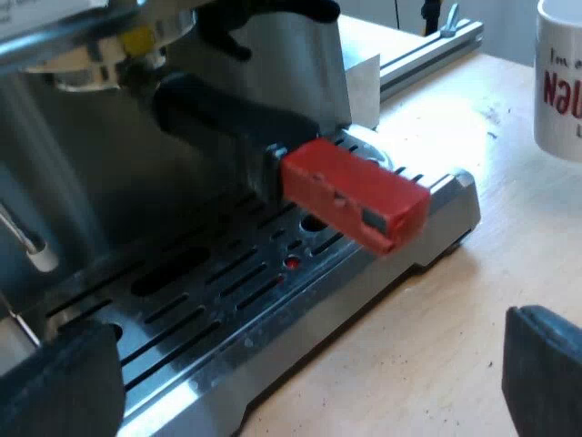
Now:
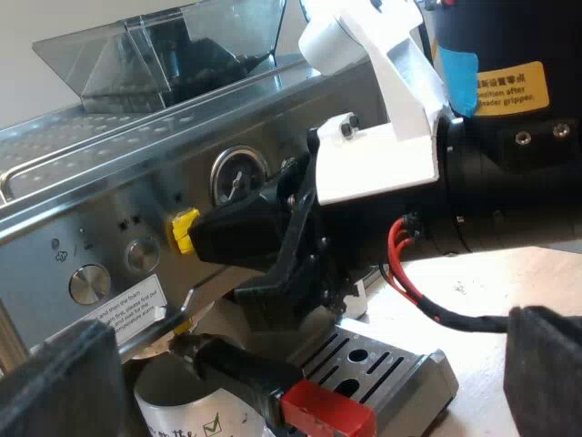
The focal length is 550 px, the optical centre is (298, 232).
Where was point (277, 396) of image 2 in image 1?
[277, 154]
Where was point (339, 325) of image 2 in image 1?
[347, 130]
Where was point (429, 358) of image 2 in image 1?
[455, 179]
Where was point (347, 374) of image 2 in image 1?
hidden
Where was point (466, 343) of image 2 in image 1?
[491, 175]
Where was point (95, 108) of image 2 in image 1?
out of view
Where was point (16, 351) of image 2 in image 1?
out of view
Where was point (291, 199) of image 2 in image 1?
out of view
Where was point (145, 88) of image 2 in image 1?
out of view
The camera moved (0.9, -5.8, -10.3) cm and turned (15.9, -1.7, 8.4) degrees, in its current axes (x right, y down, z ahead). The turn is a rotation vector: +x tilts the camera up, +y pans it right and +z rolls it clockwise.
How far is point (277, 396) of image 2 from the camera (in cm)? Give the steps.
Same point in image 1: (277, 154)
Lens distortion: small
Without the rotation = (277, 154) rotated by (-15.9, 1.7, -8.4) degrees = (293, 310)
Disparity in y = 310 - 396 = -86 px
Pixels from centre = 310 - 232 = 78 px
Depth = (focal length * move down - pixels from centre * move ahead) / disparity = (550 * (-5.8) - 78 * (-10.3)) / (-86) = (-3190 - (-803.4)) / (-86) = -2386.6 / (-86) = 27.8 cm
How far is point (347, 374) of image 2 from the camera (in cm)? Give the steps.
Same point in image 1: hidden, so can't triangulate
Depth by eye ~ 49.7 cm
